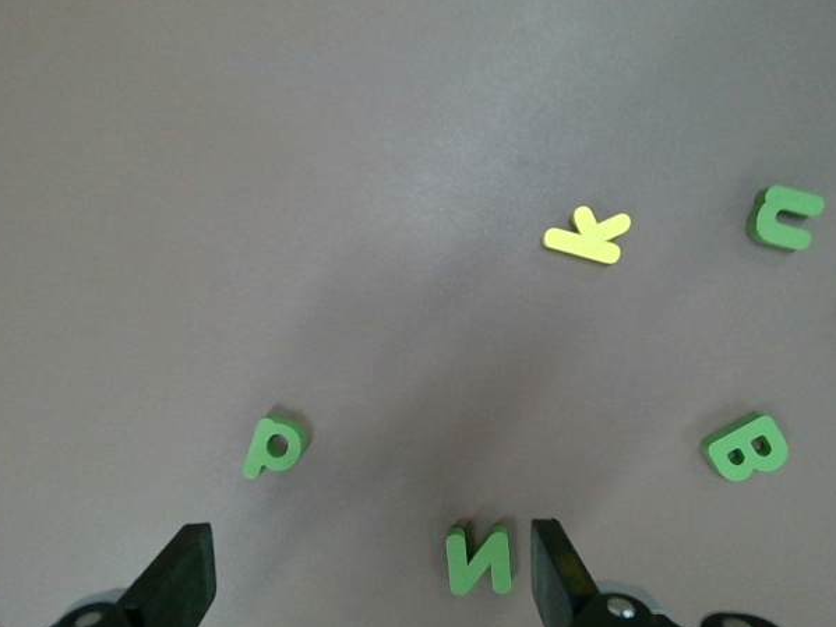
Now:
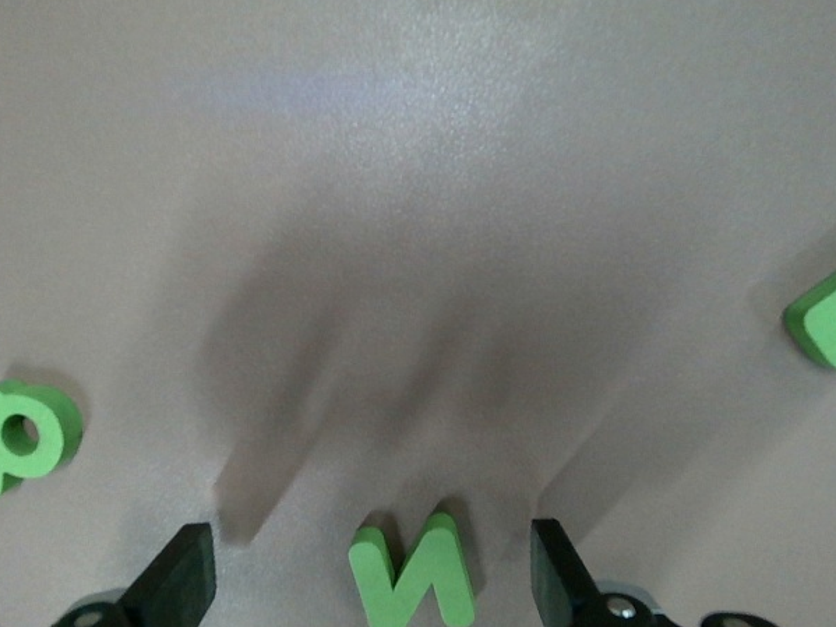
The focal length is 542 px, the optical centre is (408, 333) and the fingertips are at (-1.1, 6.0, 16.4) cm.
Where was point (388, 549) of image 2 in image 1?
[466, 541]
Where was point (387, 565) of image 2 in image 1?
[466, 550]
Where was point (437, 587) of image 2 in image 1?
[492, 567]
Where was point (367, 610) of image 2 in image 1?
[450, 575]
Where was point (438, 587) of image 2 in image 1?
[493, 567]
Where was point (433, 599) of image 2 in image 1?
[489, 574]
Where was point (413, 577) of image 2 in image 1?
[480, 559]
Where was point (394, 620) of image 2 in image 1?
[465, 583]
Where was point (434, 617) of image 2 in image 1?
[488, 585]
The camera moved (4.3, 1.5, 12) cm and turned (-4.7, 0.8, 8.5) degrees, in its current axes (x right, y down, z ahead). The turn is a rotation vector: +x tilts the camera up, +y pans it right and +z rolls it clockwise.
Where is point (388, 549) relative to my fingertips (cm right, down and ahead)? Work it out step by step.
Match in image 1: (466, 541)
Lens distortion: small
Corrected for the turn = (466, 541) rotated by (4.7, -0.8, -8.5) degrees = (483, 481)
Disparity in x = 483 − 388 = 95 px
Pixels from centre = 483 − 408 = 75 px
Depth = (focal length × move right − pixels from centre × move ahead) / disparity = (542 × 4.3 − 75 × 12) / 95 = (2330.6 − 900) / 95 = 1430.6 / 95 = 15.1 cm
Right of the camera = (x − centre x) × depth / focal length = (388 − 408) × 15.1 / 542 = -0.6 cm
Down from the camera = (y − centre y) × depth / focal length = (549 − 333) × 15.1 / 542 = 6.0 cm
Offset = (right, down, depth) − fingertips = (-0.6, 6.0, 15.1) − (-1.1, 6.0, 16.4) = (0.5, 0.0, -1.3) cm
Between the fingers? yes
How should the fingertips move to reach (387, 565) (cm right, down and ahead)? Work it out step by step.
Match in image 1: (466, 550)
Lens distortion: small
Corrected for the turn = (466, 550) rotated by (4.7, -0.8, -8.5) degrees = (484, 490)
Disparity in x = 484 − 387 = 97 px
Pixels from centre = 484 − 408 = 76 px
Depth = (focal length × move right − pixels from centre × move ahead) / disparity = (542 × 4.3 − 76 × 12) / 97 = (2330.6 − 912) / 97 = 1418.6 / 97 = 14.6 cm
Right of the camera = (x − centre x) × depth / focal length = (387 − 408) × 14.6 / 542 = -0.6 cm
Down from the camera = (y − centre y) × depth / focal length = (565 − 333) × 14.6 / 542 = 6.2 cm
Offset = (right, down, depth) − fingertips = (-0.6, 6.2, 14.6) − (-1.1, 6.0, 16.4) = (0.5, 0.2, -1.8) cm
Between the fingers? yes
